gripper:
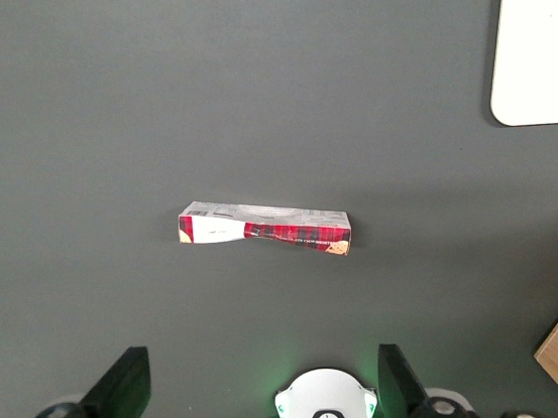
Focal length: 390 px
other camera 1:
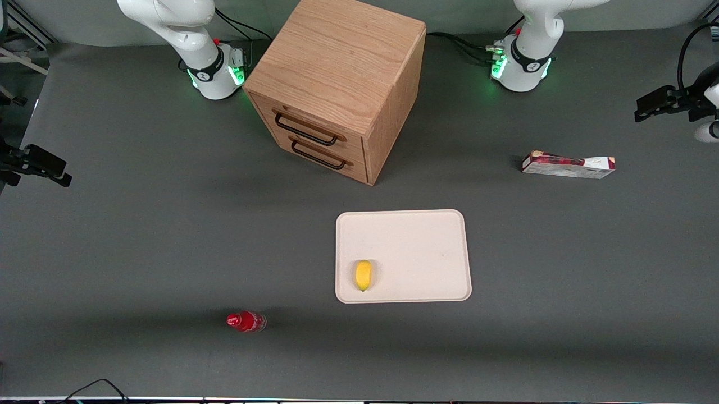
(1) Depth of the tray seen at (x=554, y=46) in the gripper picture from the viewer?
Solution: 19.7in
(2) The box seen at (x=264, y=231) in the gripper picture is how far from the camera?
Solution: 20.8in
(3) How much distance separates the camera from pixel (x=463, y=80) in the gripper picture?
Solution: 20.7in
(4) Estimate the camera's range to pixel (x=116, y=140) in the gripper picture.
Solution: 23.0in
